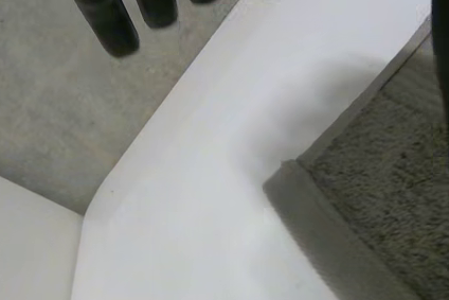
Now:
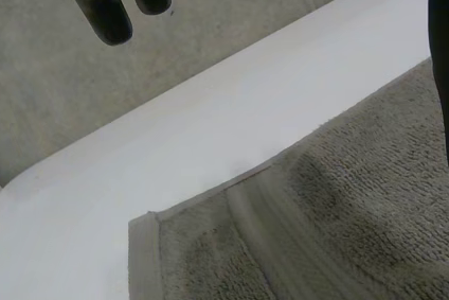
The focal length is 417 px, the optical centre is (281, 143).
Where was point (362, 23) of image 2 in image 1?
out of view
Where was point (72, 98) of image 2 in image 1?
[109, 96]
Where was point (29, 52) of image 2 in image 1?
[44, 64]
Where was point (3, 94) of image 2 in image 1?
[40, 120]
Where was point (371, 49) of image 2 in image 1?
out of view
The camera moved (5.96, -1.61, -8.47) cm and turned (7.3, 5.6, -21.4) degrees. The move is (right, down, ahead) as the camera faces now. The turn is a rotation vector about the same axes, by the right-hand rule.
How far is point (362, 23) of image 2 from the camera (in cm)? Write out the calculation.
Same point in image 1: out of view, so can't triangulate
Estimated depth ≈ 50.5 cm
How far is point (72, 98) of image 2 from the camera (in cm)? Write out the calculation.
Same point in image 1: (109, 96)
Lens distortion: small
With the camera's turn undone = (109, 96) rotated by (-7.3, -5.6, 21.4) degrees = (84, 79)
Disparity in y = 79 − 98 = -19 px
Pixels from centre = 79 − 143 = -64 px
Depth = (focal length × move down − pixels from centre × move ahead) ÷ disparity = (417 × (-1.61) − (-64) × (-8.47)) ÷ (-19) = (-671.37 − 542.08) ÷ (-19) = -1213.45 ÷ (-19) = 63.9 cm
